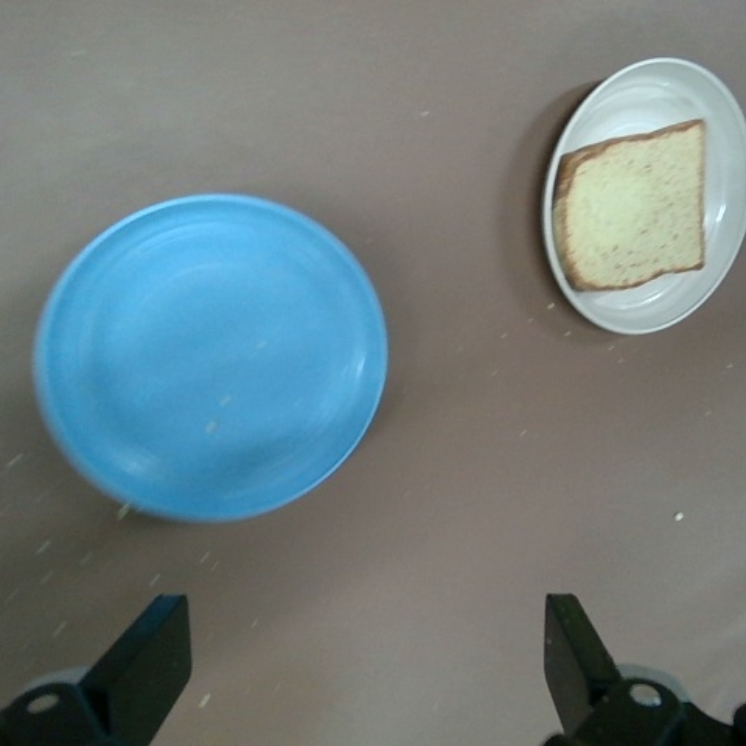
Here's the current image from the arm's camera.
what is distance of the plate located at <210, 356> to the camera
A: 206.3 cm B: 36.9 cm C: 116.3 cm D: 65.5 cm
B
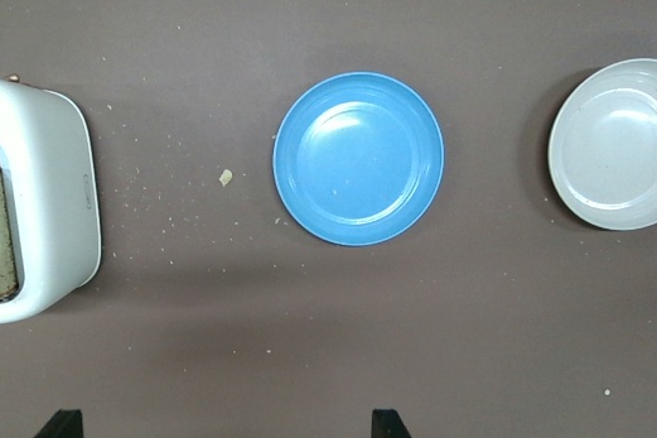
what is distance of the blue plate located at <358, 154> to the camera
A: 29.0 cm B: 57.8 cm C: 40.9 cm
B
